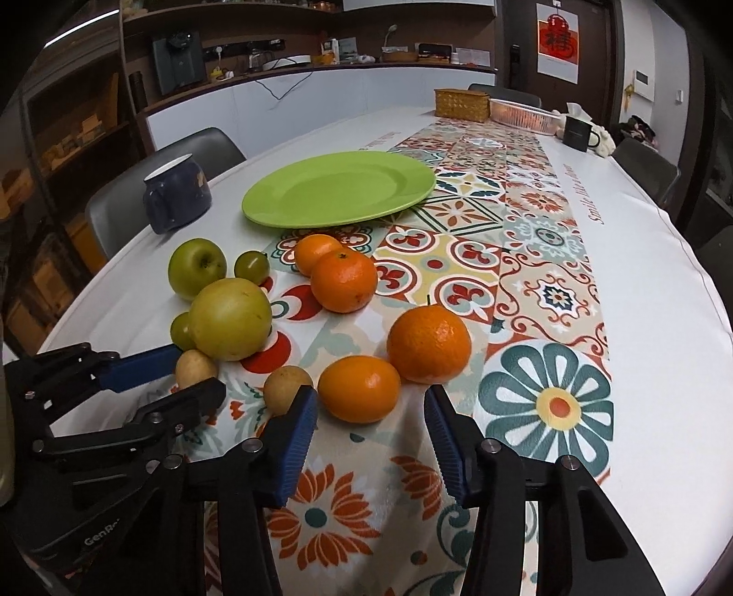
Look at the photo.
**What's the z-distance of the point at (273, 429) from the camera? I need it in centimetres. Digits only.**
8

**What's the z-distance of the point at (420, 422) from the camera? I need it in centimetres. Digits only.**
13

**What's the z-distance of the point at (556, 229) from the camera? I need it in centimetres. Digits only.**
24

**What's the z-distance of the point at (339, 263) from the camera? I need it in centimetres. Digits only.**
16

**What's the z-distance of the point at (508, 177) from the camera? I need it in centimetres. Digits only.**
34

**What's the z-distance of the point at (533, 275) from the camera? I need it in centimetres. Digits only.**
19

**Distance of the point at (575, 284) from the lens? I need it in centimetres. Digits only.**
19

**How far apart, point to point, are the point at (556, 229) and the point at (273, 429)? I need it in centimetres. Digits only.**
30

